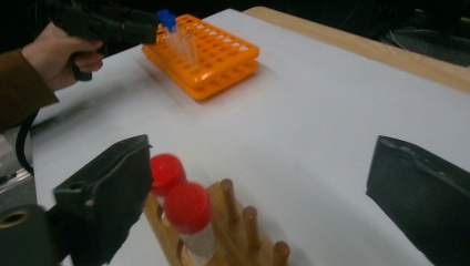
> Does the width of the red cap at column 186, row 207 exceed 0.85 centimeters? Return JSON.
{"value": true}
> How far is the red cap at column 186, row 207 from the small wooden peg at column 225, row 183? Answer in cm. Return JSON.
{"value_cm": 8}
